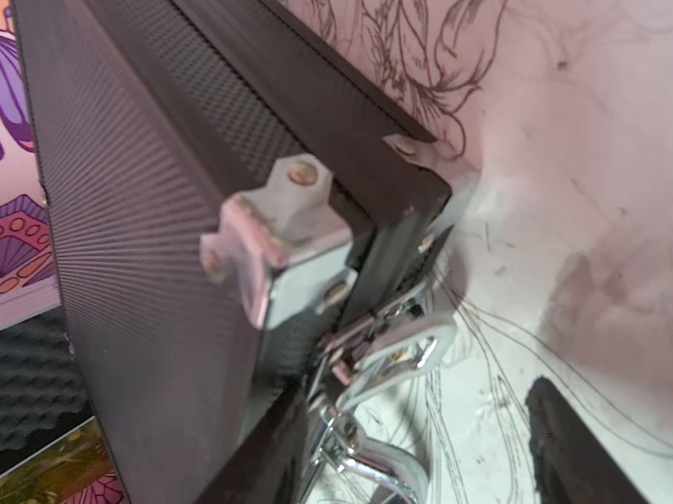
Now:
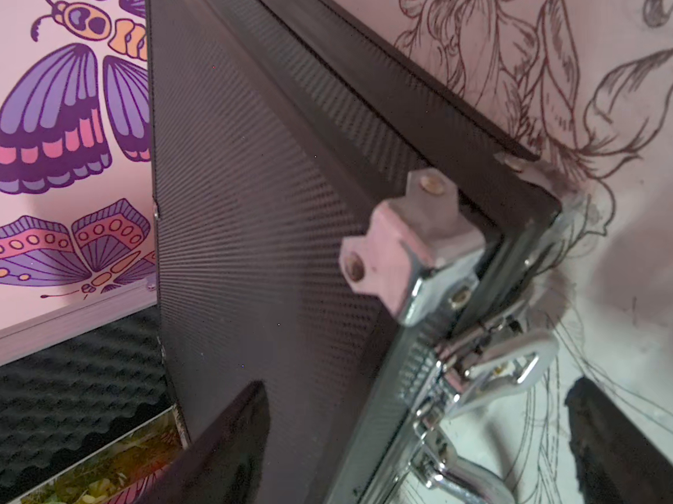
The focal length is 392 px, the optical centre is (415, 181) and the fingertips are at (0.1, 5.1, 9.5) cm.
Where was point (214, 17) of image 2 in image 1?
out of view
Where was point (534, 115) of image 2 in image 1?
[395, 58]
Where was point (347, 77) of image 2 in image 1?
[219, 43]
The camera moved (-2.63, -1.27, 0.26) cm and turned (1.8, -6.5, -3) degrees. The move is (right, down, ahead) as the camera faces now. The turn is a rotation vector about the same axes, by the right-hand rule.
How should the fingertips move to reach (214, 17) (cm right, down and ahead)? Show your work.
Match in image 1: out of view, so can't triangulate
Depth ~ 12.6 cm
Right of the camera ~ -6.5 cm
Down from the camera ~ -4.9 cm
Offset = (right, down, depth) - fingertips = (-6.5, -4.9, 12.6) - (0.1, 5.1, 9.5) = (-6.6, -10.0, 3.1) cm
Would closing now pinch that exact spot? no
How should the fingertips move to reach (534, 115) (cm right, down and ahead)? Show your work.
Match in image 1: (395, 58)
Lens distortion: small
Corrected for the turn = (395, 58) rotated by (-1.8, 6.5, 3) degrees = (446, 72)
Parallax in x = 446 - 534 = -88 px
Pixels from centre = 446 - 415 = 31 px
Depth = (focal length * move right - pixels from centre * move ahead) / parallax = (392 * (-2.63) - 31 * 0.26) / (-88) = (-1030.96 - 8.06) / (-88) = -1039.02 / (-88) = 11.8 cm
Right of the camera ~ 3.6 cm
Down from the camera ~ -1.8 cm
Offset = (right, down, depth) - fingertips = (3.6, -1.8, 11.8) - (0.1, 5.1, 9.5) = (3.5, -6.9, 2.3) cm
Would closing now pinch that exact spot? no
